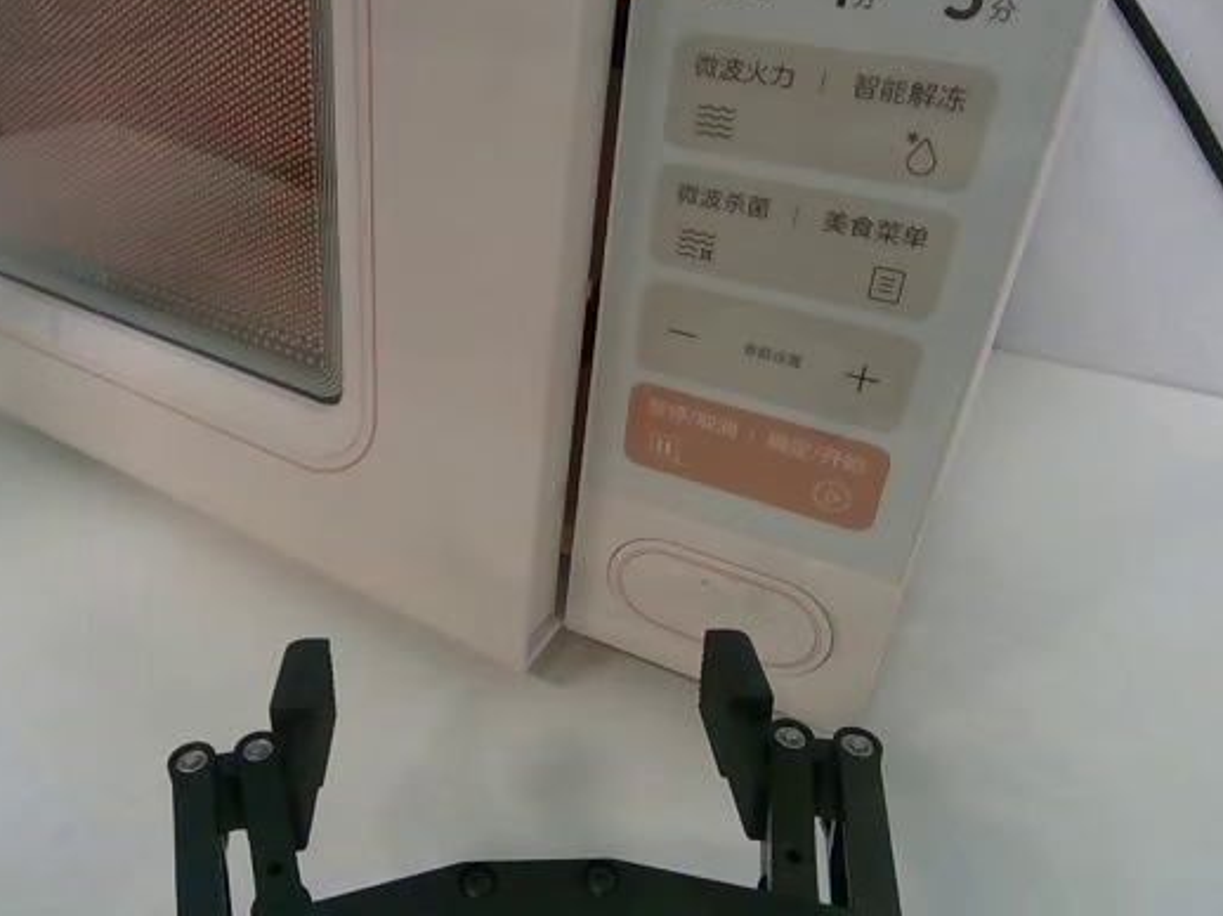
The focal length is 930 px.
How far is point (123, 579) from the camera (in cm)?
30.1
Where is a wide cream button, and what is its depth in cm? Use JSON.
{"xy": [704, 598], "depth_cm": 24.0}
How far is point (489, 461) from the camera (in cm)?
24.0
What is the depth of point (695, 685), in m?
0.27
